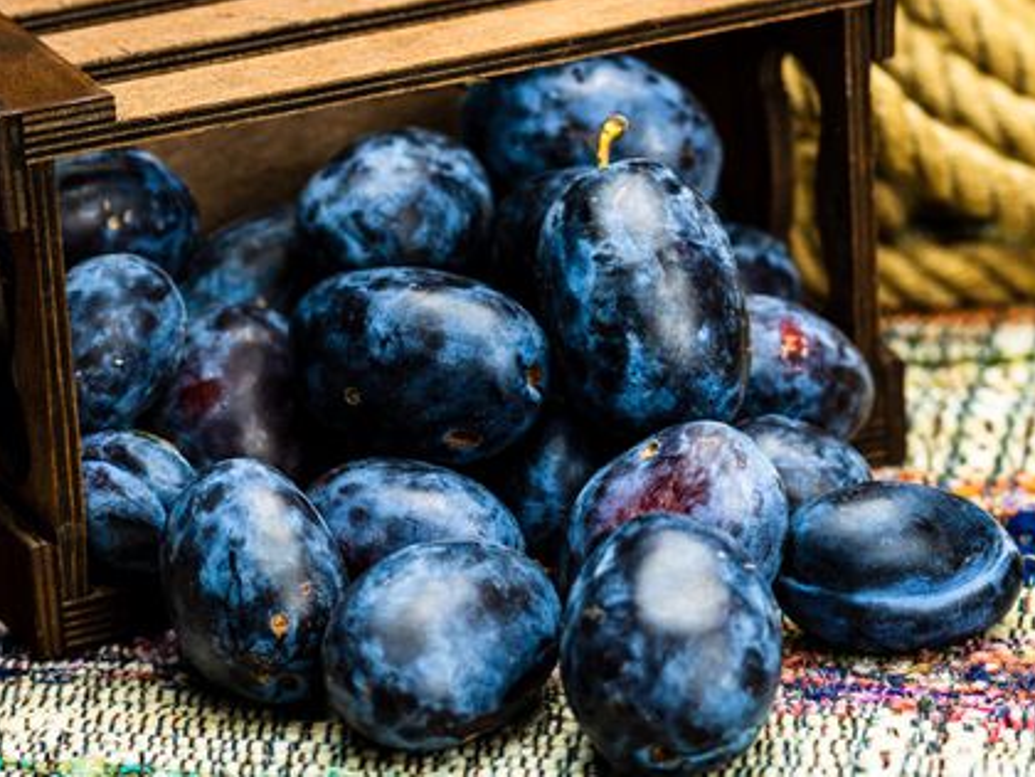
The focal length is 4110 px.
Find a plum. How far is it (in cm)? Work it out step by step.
Location: (641, 299)
Edge pixels: (607, 166), (673, 420)
Size in pixels = √((673 − 607)² + (420 − 166)²) = 262 px
True size ≈ 4.6 cm
Depth = focal length × true size / size in pixels = 4110 × 4.6 / 262 = 72.2 cm
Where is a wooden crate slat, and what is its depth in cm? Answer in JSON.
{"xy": [437, 40], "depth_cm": 74.5}
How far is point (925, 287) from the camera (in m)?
0.89
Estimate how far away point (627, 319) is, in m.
0.72
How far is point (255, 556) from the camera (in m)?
0.69
